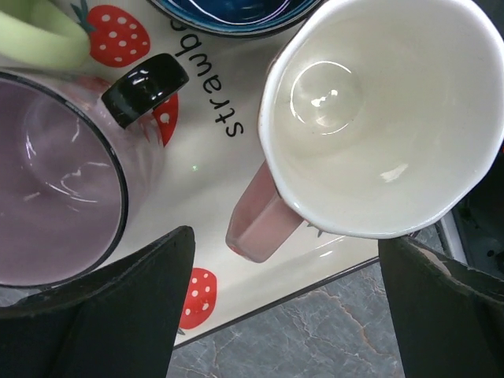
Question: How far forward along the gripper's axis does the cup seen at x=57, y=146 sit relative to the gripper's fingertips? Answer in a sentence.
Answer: The cup seen at x=57, y=146 is 73 mm ahead.

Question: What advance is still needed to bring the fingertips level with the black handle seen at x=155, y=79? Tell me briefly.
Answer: About 40 mm, forward only.

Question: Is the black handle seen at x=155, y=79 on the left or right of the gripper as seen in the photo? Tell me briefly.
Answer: Hmm, left.

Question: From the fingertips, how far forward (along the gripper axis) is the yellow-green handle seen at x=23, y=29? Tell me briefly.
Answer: 34 mm forward.

